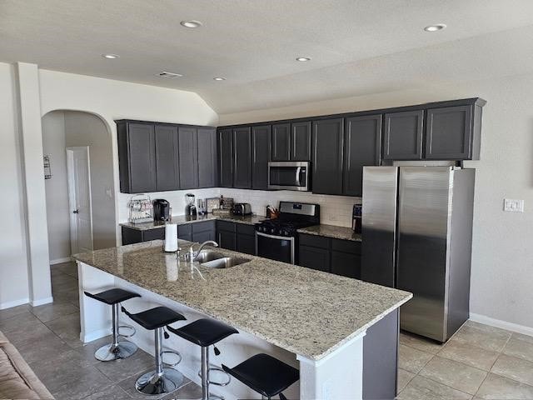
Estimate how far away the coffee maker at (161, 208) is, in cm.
570.3
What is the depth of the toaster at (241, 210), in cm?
630.5
